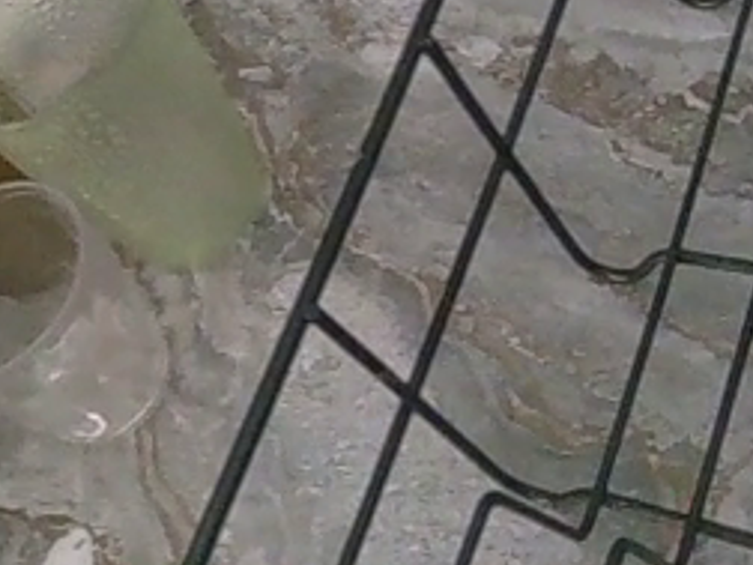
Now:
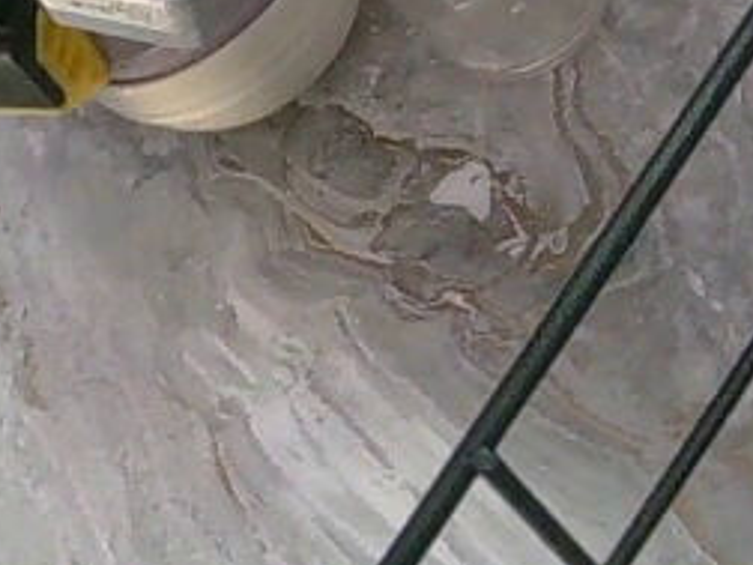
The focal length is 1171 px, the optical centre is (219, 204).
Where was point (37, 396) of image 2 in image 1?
out of view
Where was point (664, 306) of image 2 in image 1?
out of view
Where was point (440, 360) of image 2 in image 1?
out of view
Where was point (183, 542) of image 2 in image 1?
out of view
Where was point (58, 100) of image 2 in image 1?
moved
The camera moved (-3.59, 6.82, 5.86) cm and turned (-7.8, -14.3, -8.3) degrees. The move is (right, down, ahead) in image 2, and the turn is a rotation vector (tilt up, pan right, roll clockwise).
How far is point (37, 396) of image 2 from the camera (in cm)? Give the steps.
Same point in image 1: out of view, so can't triangulate
Depth by eye ≈ 41.1 cm
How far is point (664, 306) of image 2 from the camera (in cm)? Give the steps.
Same point in image 1: out of view, so can't triangulate
Depth by eye ≈ 30.2 cm
